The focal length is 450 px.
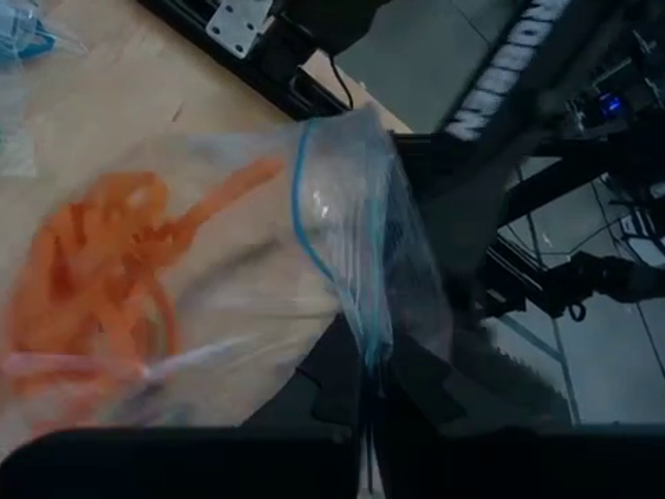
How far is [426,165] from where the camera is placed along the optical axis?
25.0 cm

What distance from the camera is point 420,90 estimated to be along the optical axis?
283.1cm

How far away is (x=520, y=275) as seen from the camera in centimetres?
75.1

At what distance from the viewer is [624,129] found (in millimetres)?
522

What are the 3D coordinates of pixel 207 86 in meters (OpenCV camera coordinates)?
(-0.134, -0.173, 0.475)

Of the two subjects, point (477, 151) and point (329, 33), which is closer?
point (477, 151)

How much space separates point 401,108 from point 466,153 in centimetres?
243.3

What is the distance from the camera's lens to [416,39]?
3203 mm

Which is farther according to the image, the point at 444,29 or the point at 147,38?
the point at 444,29

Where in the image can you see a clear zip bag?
(223, 264)

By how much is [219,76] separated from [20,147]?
239mm

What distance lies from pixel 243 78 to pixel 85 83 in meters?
0.185

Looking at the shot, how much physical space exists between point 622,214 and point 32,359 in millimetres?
6071

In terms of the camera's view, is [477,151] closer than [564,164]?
Yes

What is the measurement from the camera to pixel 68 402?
25.9 centimetres

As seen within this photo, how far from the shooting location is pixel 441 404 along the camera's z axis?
0.209 ft

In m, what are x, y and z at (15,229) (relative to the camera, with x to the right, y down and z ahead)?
(-0.210, -0.013, 0.290)

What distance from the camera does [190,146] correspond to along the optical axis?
420 millimetres
